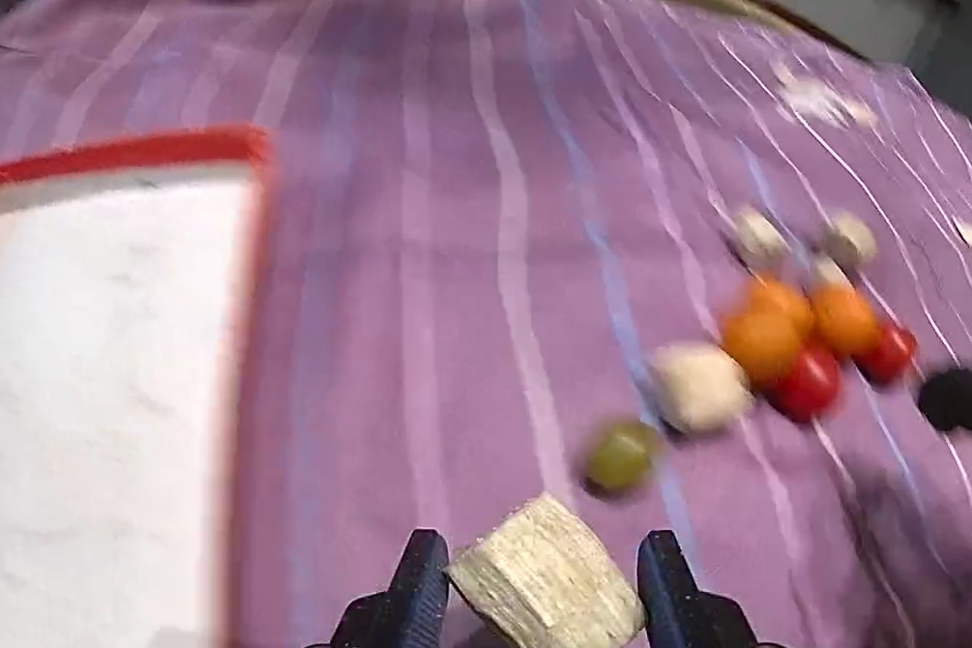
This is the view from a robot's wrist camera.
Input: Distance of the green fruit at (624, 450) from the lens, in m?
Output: ~0.198 m
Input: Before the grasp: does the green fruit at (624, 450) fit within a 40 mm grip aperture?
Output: yes
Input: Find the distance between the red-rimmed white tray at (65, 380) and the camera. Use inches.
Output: ~7.1 in
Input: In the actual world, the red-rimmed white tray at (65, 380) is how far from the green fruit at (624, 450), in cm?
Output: ~22.0 cm
